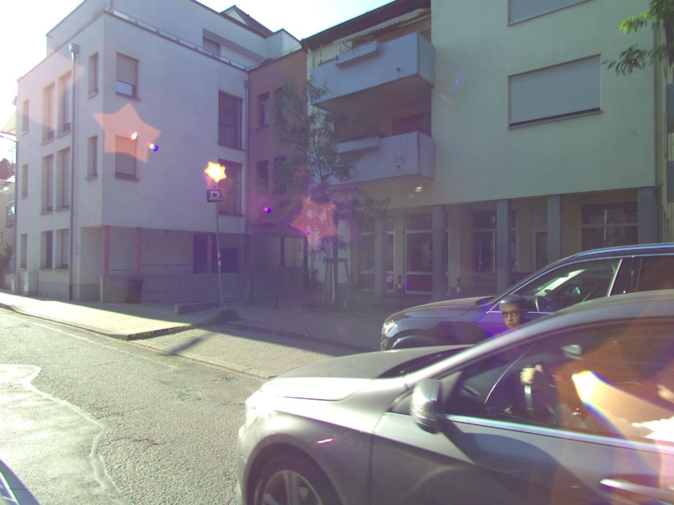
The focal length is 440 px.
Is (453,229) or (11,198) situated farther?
(11,198)

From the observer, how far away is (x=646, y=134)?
9.82 metres

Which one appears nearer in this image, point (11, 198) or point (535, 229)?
point (535, 229)

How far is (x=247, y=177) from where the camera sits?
2021cm

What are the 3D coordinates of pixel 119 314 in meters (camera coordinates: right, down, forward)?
(-6.39, 1.76, 13.20)

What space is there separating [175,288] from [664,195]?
16133 millimetres

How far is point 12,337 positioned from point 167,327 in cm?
297

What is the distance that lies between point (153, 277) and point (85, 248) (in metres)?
2.65

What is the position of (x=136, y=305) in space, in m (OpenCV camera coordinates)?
(-7.07, 1.81, 15.80)

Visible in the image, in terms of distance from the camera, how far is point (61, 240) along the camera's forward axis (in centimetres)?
1837

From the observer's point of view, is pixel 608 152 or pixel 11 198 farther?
pixel 11 198

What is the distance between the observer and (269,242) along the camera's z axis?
23.8m

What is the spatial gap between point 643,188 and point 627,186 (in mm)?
336

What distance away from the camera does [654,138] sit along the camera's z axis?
974 cm

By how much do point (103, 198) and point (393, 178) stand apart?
10.1 metres

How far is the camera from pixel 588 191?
35.5ft

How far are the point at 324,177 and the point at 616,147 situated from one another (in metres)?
8.12

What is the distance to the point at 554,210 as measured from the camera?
13.0m

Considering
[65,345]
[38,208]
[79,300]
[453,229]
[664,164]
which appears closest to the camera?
[65,345]

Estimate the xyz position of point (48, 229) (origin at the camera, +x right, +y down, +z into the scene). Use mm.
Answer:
(-12068, -958, 18773)

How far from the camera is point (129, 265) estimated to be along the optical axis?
1796 cm

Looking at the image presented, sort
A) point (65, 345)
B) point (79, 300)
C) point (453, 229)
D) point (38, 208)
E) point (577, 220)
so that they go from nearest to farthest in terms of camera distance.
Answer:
point (65, 345), point (577, 220), point (453, 229), point (79, 300), point (38, 208)

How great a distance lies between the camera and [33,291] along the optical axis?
63.5 feet
